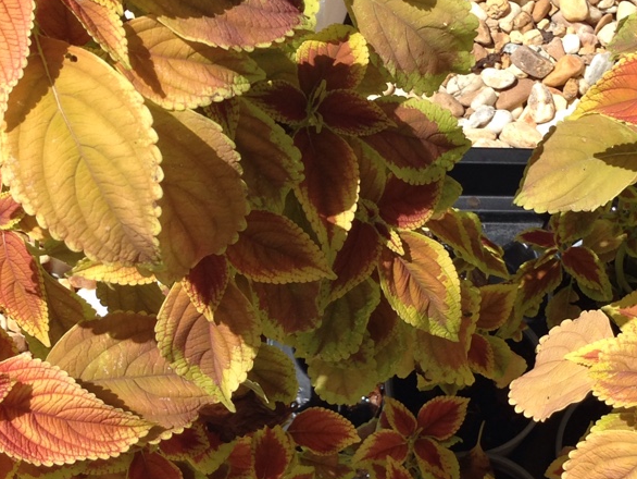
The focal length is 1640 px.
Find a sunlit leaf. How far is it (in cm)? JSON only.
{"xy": [83, 155], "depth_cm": 67.0}
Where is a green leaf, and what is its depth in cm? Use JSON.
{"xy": [412, 26], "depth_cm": 80.7}
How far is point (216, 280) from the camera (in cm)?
76.3
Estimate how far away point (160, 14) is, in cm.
69.7
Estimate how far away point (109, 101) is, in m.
0.669
